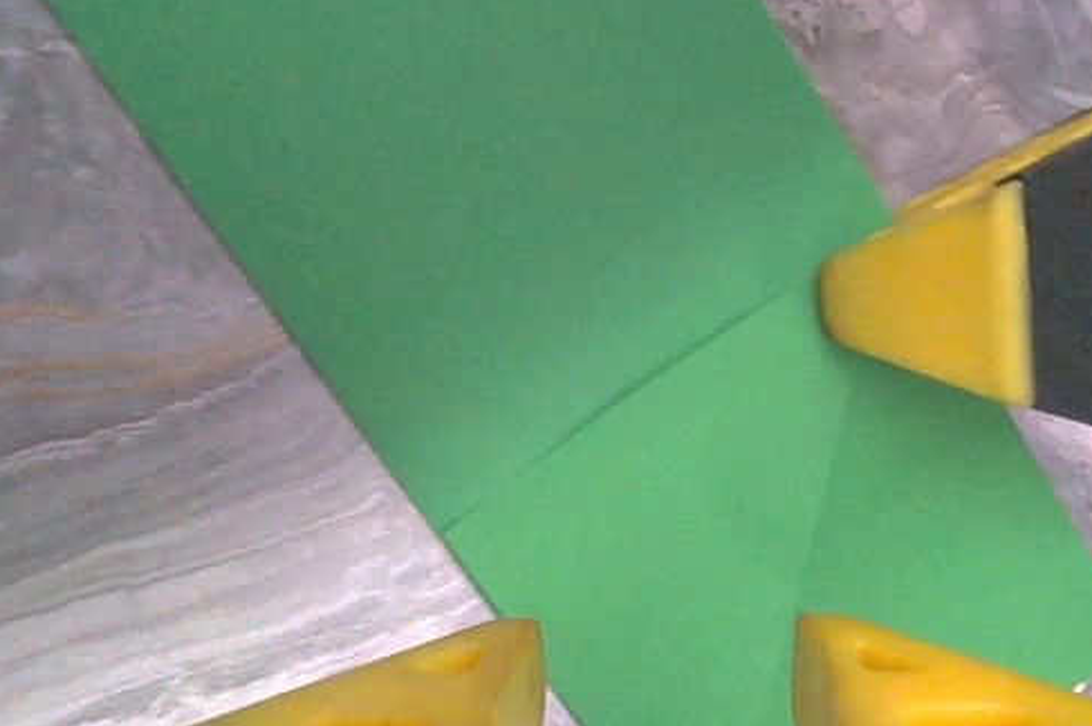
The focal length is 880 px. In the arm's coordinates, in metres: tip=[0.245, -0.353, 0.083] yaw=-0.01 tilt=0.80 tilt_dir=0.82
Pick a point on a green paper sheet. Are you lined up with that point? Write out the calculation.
Green paper sheet: pixel (449, 54)
Spot straight below the gripper: (438, 580)
Gap right in the image ≈ -0.002 m
Gap up in the image ≈ 0.090 m
Image right, in the arm's axes = (cos(yaw), sin(yaw)) = (cos(-0.01), sin(-0.01)) = (1.000, -0.010)
Image up, in the arm's axes = (-sin(yaw), cos(yaw)) = (0.010, 1.000)
Move = gap right × image right + gap up × image up = -0.002 × (1.000, -0.010) + 0.090 × (0.010, 1.000) = (-0.001, 0.090) m
Target = tip + move = (0.245, -0.353) + (-0.001, 0.090) = (0.244, -0.263) m
Length of the move = √((-0.001)² + 0.090²) = 0.090 m
Lined up (within 0.02 m)? 0.090 ≥ 0.02, so no
